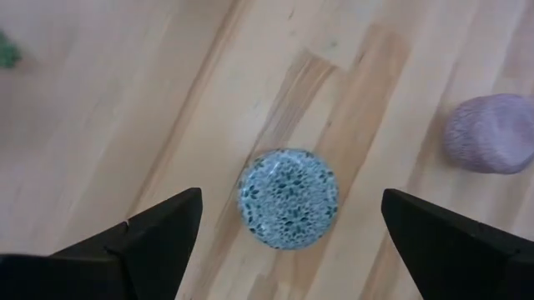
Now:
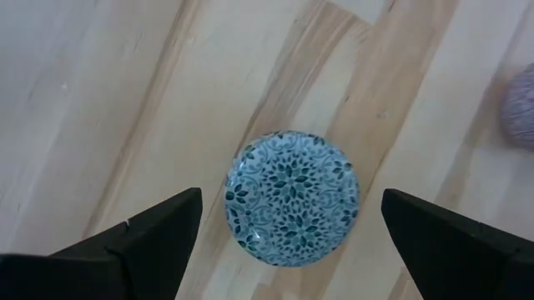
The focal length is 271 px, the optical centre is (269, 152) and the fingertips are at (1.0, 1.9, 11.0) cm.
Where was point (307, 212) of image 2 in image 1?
[301, 207]
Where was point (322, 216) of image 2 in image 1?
[312, 210]
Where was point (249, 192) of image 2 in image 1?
[260, 191]
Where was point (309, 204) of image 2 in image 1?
[302, 201]
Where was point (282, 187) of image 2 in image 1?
[283, 188]
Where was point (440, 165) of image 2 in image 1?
[400, 179]
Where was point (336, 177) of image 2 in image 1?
[321, 182]
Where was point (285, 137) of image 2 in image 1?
[286, 152]
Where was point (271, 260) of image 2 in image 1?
[274, 244]
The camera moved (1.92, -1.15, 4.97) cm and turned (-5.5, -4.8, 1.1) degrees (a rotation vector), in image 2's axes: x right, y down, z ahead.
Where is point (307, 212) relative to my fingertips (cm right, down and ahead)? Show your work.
In image 1: (301, 207)
Lens distortion: small
Without the rotation = (301, 207) rotated by (5.5, 4.8, -1.1) degrees = (324, 180)
Shift in y = 180 - 212 = -32 px
Pixels from centre = 180 - 152 = 28 px
Depth = (focal length * move down - pixels from centre * move ahead) / shift = (271 * (-1.15) - 28 * 4.97) / (-32) = (-311.65 - 139.16) / (-32) = -450.81 / (-32) = 14.1 cm
Right of the camera = (x - centre x) * depth / focal length = (307 - 269) * 14.1 / 271 = 2.0 cm
Down from the camera = (y - centre y) * depth / focal length = (212 - 152) * 14.1 / 271 = 3.1 cm
From the fingertips = (right, down, depth) - fingertips = (2.0, 3.1, 14.1) - (1.0, 1.9, 11.0) = (1.0, 1.2, 3.1) cm
If I closed now, would that point be between the fingertips? no
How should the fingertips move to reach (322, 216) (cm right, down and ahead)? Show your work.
In image 1: (312, 210)
Lens distortion: small
Without the rotation = (312, 210) rotated by (5.5, 4.8, -1.1) degrees = (336, 183)
Shift in y = 183 - 216 = -33 px
Pixels from centre = 183 - 152 = 31 px
Depth = (focal length * move down - pixels from centre * move ahead) / shift = (271 * (-1.15) - 31 * 4.97) / (-33) = (-311.65 - 154.07) / (-33) = -465.72 / (-33) = 14.1 cm
Right of the camera = (x - centre x) * depth / focal length = (322 - 269) * 14.1 / 271 = 2.8 cm
Down from the camera = (y - centre y) * depth / focal length = (216 - 152) * 14.1 / 271 = 3.3 cm
From the fingertips = (right, down, depth) - fingertips = (2.8, 3.3, 14.1) - (1.0, 1.9, 11.0) = (1.8, 1.4, 3.1) cm
If I closed now, would that point be between the fingertips? no
